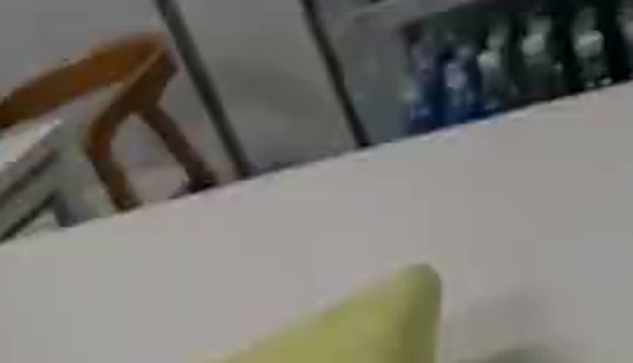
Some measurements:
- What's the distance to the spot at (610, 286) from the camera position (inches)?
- The estimated depth of the spot at (610, 286) from the camera is 12.5 inches.
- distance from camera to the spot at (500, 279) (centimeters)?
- Looking through the camera, the spot at (500, 279) is about 35.5 centimeters away.
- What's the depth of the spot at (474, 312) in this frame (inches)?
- The spot at (474, 312) sits 13.4 inches from the camera.
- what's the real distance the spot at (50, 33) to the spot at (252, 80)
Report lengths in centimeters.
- From the spot at (50, 33) to the spot at (252, 80) it is 59.8 centimeters.
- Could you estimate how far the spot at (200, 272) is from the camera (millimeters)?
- The distance from the camera to the spot at (200, 272) is 501 millimeters.
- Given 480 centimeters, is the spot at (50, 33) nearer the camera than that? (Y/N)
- Y
